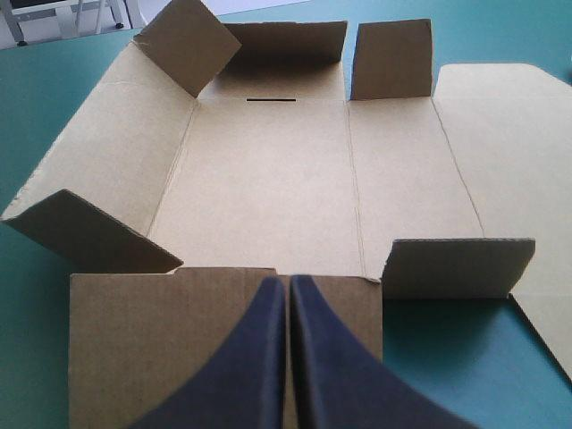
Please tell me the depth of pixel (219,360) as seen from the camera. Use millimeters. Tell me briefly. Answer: Pixel (219,360) sits 78 millimeters from the camera.
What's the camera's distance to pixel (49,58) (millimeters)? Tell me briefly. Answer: From the lens, pixel (49,58) is about 631 millimeters away.
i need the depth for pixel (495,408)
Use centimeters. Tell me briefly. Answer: Looking through the camera, pixel (495,408) is about 26.7 centimeters away.
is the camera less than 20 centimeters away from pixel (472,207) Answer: no
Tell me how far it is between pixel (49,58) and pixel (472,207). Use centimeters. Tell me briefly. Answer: The distance of pixel (49,58) from pixel (472,207) is about 58.7 centimeters.
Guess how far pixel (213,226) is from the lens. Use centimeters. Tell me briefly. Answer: The camera is separated from pixel (213,226) by 35.2 centimeters.
